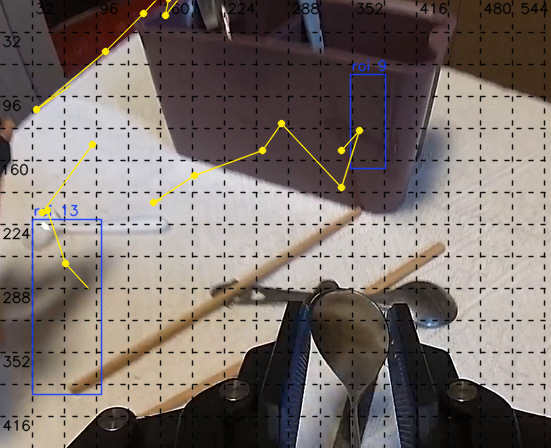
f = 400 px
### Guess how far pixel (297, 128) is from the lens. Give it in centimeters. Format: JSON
{"answer_cm": 22}

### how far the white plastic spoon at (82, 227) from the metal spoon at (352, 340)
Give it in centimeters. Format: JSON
{"answer_cm": 22}

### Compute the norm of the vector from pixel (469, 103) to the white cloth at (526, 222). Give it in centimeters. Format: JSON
{"answer_cm": 13}

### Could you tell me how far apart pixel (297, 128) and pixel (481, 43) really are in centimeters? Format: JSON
{"answer_cm": 66}

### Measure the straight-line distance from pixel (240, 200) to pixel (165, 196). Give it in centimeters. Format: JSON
{"answer_cm": 6}

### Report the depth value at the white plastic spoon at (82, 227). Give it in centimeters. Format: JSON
{"answer_cm": 27}

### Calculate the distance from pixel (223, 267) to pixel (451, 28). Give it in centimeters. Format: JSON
{"answer_cm": 19}

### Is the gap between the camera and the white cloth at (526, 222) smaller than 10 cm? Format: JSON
{"answer": false}

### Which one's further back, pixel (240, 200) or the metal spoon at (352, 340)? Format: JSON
{"answer": "pixel (240, 200)"}

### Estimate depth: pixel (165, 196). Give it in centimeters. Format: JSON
{"answer_cm": 28}

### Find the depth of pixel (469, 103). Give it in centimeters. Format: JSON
{"answer_cm": 31}

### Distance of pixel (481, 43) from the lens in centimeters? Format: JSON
{"answer_cm": 67}

